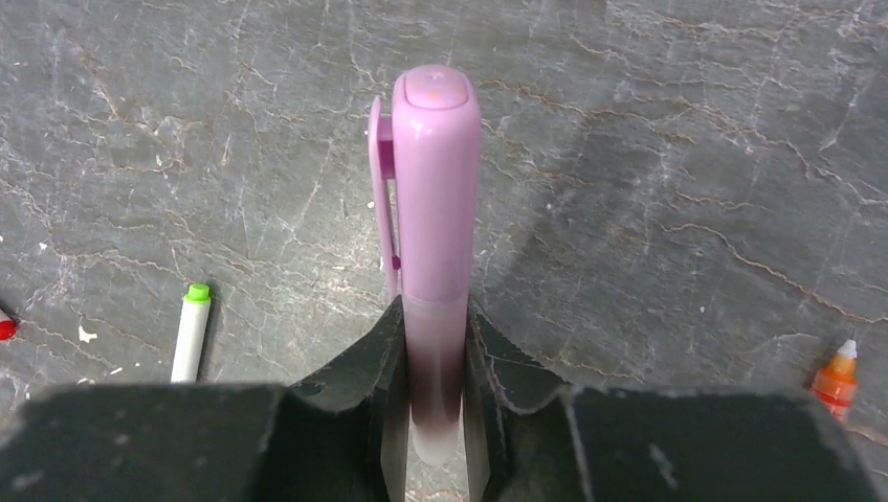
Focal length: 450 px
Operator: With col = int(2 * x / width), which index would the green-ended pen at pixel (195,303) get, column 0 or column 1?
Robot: Column 0
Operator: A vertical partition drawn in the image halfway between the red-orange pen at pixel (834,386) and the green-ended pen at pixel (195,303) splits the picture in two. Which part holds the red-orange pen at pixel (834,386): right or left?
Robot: Right
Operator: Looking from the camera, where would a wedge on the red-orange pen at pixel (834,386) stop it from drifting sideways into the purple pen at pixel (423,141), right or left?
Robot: Left
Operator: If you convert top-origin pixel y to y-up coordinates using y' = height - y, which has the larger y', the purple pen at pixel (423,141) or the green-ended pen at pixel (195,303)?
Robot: The purple pen
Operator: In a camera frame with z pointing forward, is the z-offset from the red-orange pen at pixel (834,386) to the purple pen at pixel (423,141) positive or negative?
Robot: Negative
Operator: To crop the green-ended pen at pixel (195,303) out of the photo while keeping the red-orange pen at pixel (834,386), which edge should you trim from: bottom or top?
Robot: Top
